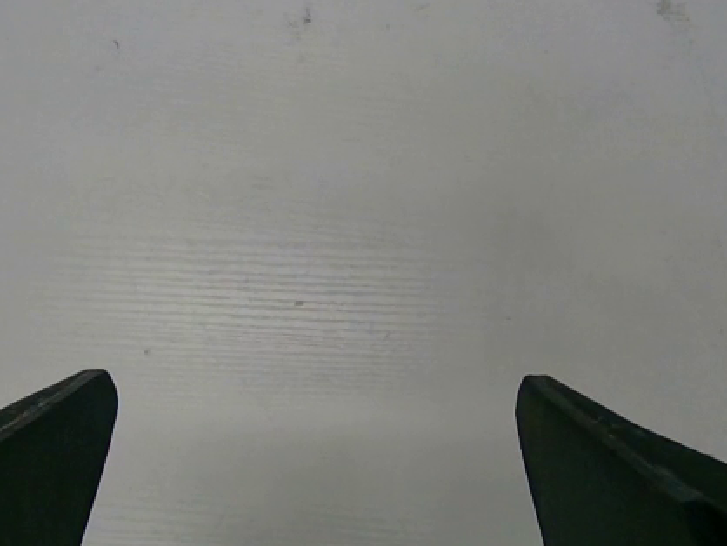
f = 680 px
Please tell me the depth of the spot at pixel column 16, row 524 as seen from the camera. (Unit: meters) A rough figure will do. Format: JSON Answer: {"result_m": 0.10}
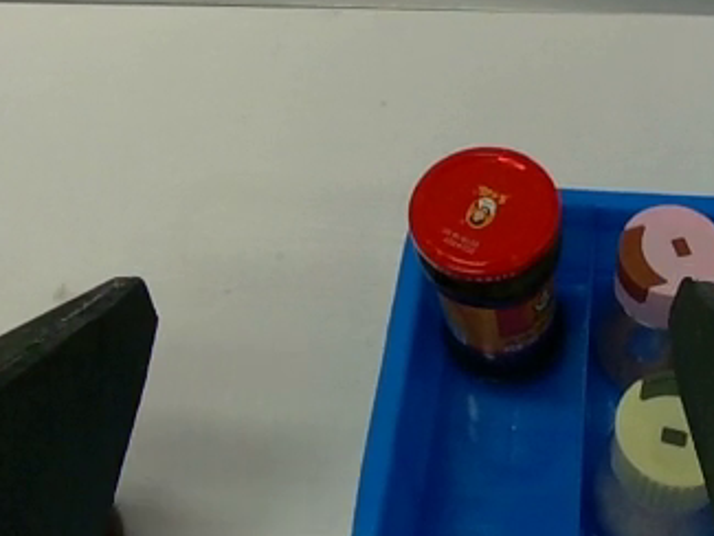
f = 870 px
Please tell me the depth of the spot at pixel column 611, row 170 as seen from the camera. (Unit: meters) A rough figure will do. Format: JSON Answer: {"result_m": 0.53}
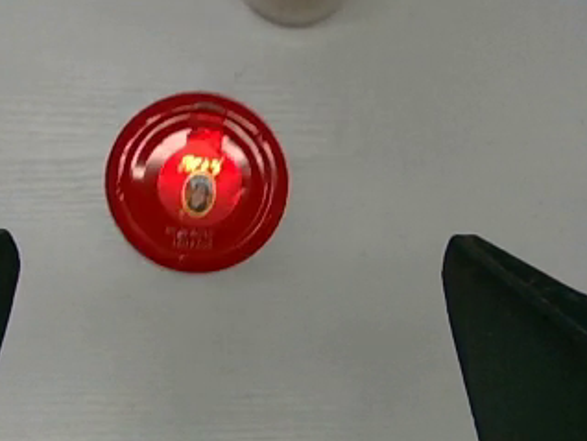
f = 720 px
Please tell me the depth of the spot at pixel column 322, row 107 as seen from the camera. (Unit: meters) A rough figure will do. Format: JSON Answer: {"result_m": 0.40}
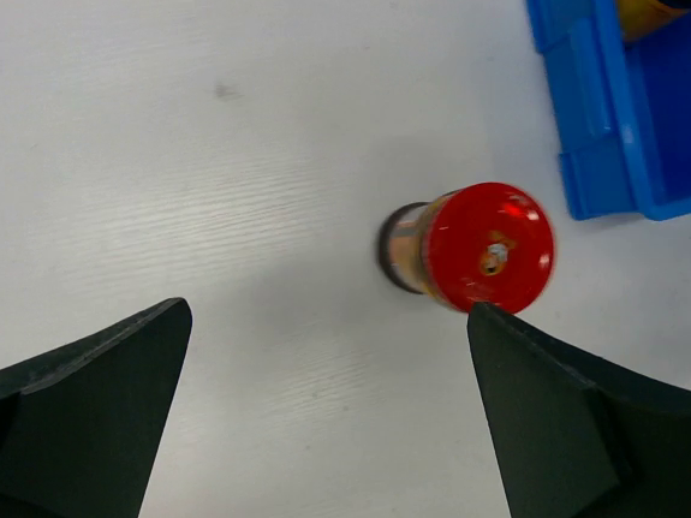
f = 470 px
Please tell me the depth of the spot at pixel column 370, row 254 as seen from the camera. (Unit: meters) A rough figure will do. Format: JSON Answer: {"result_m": 0.35}
